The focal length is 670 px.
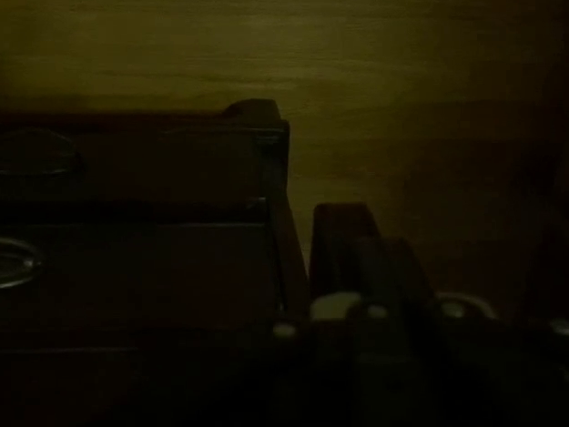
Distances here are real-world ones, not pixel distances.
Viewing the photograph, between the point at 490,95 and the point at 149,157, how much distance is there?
52.5cm

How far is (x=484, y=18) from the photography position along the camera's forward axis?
0.910m

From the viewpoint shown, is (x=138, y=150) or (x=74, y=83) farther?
(x=74, y=83)

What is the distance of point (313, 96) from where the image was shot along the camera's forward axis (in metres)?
0.934

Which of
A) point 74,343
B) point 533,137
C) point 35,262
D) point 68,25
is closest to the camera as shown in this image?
point 74,343

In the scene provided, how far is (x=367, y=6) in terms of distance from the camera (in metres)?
0.886

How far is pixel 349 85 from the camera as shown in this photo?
0.933 m

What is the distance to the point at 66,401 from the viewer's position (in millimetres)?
390

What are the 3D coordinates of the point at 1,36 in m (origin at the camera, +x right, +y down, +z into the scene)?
(-0.367, -0.229, 0.849)

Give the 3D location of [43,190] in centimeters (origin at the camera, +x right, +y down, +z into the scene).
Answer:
(-22.3, -2.1, 60.8)

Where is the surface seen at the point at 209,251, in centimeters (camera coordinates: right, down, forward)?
(-6.2, 3.2, 55.2)

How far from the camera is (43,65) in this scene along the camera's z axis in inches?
34.27

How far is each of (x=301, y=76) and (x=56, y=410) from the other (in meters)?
0.634

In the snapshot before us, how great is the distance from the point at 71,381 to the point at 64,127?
0.493 m

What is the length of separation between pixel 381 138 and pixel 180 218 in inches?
18.23

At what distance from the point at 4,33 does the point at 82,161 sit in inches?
11.91

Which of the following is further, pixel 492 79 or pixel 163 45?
pixel 492 79

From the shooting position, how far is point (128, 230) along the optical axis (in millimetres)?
575

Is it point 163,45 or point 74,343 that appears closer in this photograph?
point 74,343

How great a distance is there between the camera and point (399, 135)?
0.976 m

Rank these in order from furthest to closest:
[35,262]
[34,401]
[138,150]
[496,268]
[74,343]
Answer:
[496,268] → [138,150] → [35,262] → [74,343] → [34,401]

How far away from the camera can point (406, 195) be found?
1.023 m

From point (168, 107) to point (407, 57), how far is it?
1.106 feet
